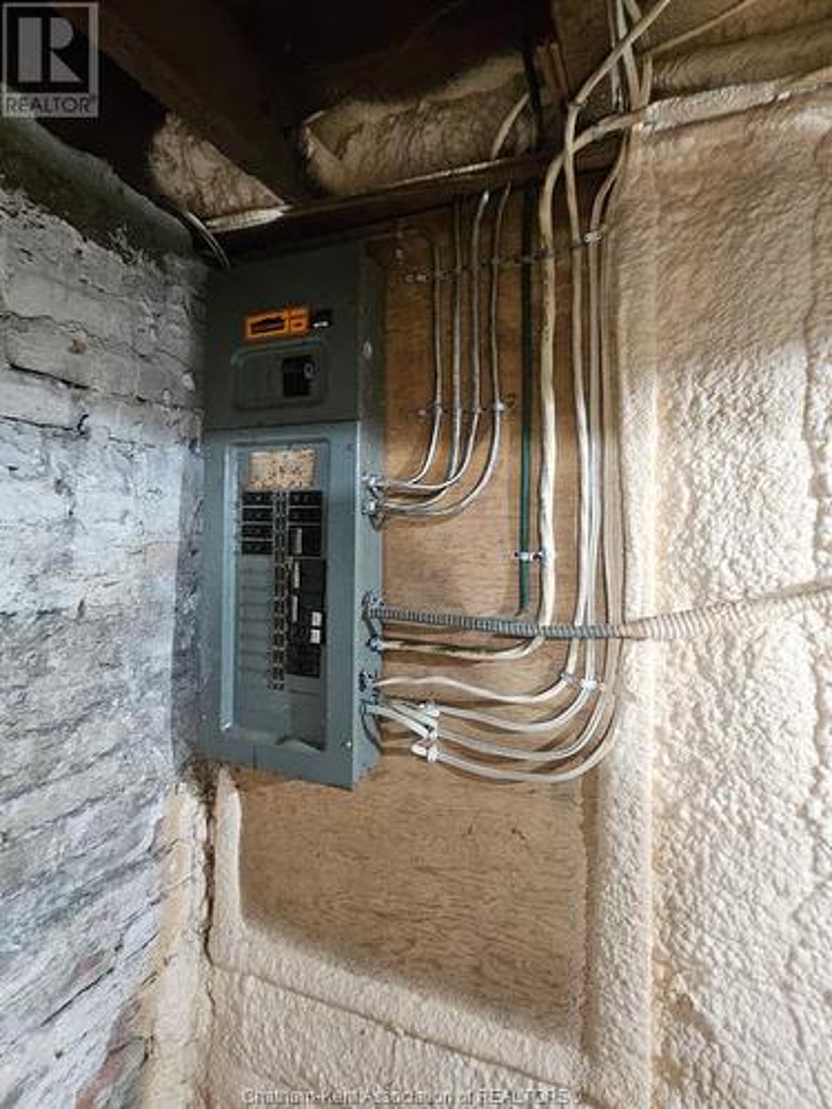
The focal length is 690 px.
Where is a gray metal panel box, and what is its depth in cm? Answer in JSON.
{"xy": [289, 511], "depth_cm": 120.9}
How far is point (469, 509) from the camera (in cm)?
120.0
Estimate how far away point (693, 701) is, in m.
1.060
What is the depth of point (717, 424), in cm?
104.5
